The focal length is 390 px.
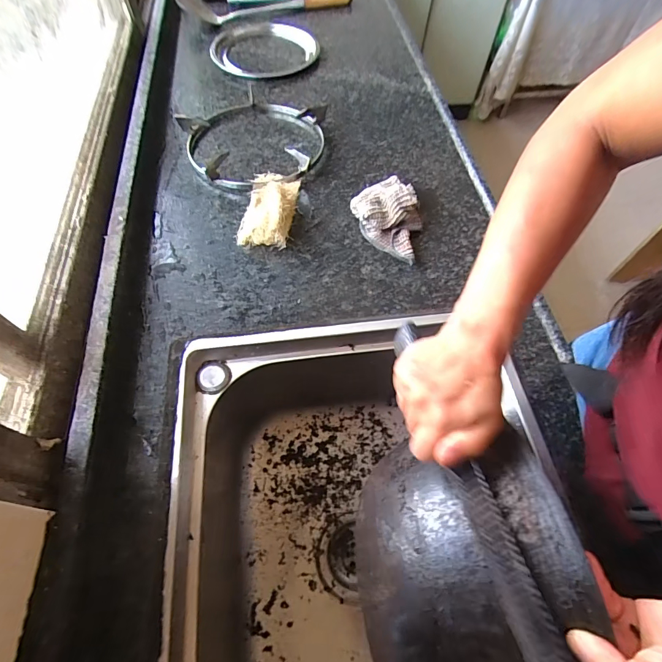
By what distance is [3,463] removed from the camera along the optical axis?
314mm

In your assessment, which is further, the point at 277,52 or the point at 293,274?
the point at 277,52

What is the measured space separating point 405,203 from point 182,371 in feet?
1.192

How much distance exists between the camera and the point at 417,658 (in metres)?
0.274

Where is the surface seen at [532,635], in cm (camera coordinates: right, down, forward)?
(11.9, 17.9, 23.2)

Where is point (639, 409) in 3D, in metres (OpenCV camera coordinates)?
(0.224, 0.057, 0.286)

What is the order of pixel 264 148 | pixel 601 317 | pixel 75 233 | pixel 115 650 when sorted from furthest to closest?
1. pixel 601 317
2. pixel 264 148
3. pixel 75 233
4. pixel 115 650

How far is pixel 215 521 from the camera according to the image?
61.7 cm

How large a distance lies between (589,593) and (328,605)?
1.197 ft

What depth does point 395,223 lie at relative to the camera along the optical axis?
21.78 inches

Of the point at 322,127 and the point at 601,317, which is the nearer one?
the point at 322,127

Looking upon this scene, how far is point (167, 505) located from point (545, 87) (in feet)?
7.792

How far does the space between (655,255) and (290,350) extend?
154.1 cm

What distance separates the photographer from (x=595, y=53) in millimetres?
1879

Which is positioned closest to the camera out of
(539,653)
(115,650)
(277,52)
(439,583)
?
(539,653)

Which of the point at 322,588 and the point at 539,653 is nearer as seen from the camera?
the point at 539,653

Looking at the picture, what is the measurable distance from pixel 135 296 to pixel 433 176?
1.588 feet

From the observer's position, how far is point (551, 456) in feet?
1.365

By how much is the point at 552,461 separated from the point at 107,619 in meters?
0.439

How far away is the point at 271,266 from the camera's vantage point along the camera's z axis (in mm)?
533

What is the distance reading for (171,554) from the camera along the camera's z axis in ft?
1.196

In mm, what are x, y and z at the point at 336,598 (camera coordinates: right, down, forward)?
(7, 344, 506)

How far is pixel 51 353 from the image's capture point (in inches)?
15.74
